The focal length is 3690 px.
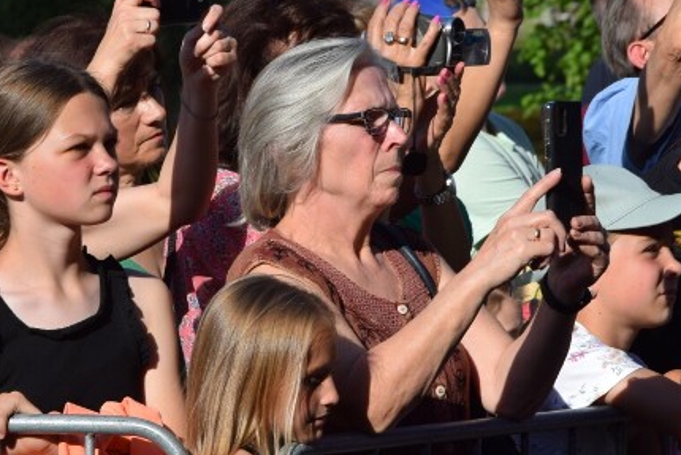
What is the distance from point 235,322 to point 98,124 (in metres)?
1.01

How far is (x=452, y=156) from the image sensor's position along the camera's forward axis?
9.68 metres

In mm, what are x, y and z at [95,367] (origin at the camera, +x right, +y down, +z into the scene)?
(-486, 277, 7316)

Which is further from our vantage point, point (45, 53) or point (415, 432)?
point (45, 53)

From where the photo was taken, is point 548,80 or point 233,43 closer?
point 233,43

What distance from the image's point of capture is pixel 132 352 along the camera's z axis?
742cm

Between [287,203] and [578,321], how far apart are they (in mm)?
932

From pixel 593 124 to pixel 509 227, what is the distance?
424cm

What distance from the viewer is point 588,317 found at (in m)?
8.37

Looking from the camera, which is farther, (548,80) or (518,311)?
(548,80)

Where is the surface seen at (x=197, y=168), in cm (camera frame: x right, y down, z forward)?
(-33, -13, 837)

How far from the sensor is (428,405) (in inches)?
298

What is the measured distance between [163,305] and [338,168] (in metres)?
0.46

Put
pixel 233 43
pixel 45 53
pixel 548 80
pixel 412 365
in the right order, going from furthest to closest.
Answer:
pixel 548 80 > pixel 45 53 > pixel 233 43 > pixel 412 365

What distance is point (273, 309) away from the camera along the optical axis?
676cm

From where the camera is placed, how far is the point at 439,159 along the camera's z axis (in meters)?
8.84

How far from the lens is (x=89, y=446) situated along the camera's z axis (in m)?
6.78

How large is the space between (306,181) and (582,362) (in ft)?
2.87

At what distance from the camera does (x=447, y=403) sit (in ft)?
25.1

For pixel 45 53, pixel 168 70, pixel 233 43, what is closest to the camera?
pixel 233 43

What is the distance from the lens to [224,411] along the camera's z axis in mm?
6718

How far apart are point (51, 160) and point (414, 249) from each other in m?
0.94

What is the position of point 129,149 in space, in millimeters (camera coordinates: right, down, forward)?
(-547, -201, 9548)
